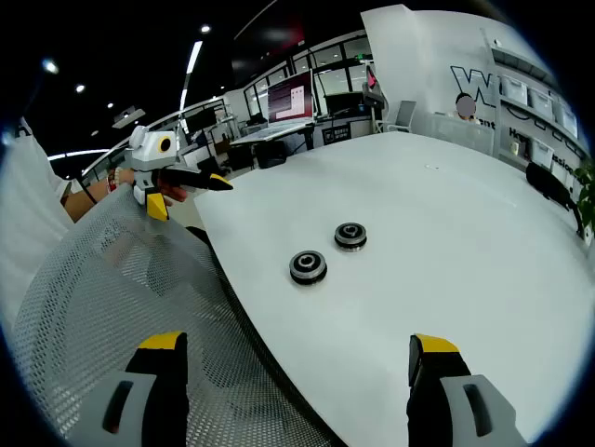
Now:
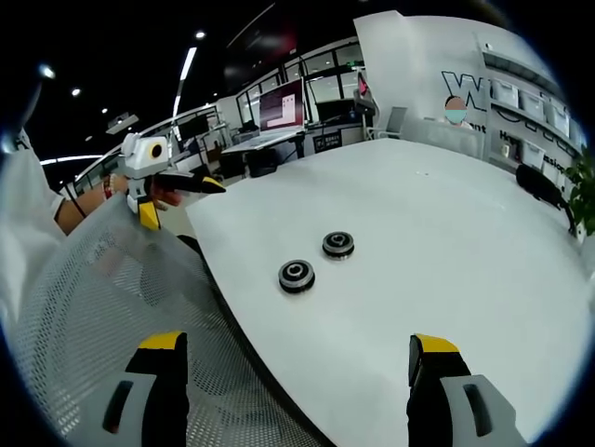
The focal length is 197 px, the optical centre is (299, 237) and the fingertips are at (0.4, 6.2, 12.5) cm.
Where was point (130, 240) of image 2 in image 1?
[137, 231]
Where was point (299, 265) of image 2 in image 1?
[311, 256]
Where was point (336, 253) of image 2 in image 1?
[348, 244]
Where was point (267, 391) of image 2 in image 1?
[274, 384]
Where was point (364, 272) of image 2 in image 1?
[375, 265]
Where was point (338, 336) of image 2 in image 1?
[349, 330]
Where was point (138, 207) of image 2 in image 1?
[145, 197]
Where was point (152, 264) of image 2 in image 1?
[160, 254]
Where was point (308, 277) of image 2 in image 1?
[320, 269]
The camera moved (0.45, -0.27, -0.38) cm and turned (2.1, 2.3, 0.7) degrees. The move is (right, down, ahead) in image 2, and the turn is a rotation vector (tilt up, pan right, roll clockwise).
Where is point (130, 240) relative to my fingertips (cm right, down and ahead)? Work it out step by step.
In image 1: (137, 231)
Lens distortion: too large to triangulate
Depth by eye ≈ 19.8 cm
Right of the camera ≈ -23.4 cm
Down from the camera ≈ 0.5 cm
Offset = (right, down, depth) - fingertips = (-23.4, 0.5, 19.8) - (0.4, 6.2, 12.5) = (-23.8, -5.7, 7.3) cm
Would closing now pinch that exact spot? no
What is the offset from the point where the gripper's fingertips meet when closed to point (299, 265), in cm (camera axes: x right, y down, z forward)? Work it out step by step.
In image 1: (311, 256)
Lens distortion: small
Without the rotation = (311, 256) rotated by (-2.1, -2.3, -0.7) degrees = (303, 263)
Shift in x = 303 - 299 = 4 px, too small to triangulate
Depth by eye ≈ 23.3 cm
Right of the camera = (x - centre x) * depth / focal length = (299 - 299) * 23.3 / 197 = 0.0 cm
Down from the camera = (y - centre y) * depth / focal length = (265 - 237) * 23.3 / 197 = 3.3 cm
Offset = (right, down, depth) - fingertips = (0.0, 3.3, 23.3) - (0.4, 6.2, 12.5) = (-0.4, -2.9, 10.8) cm
Would closing now pinch that exact spot? no
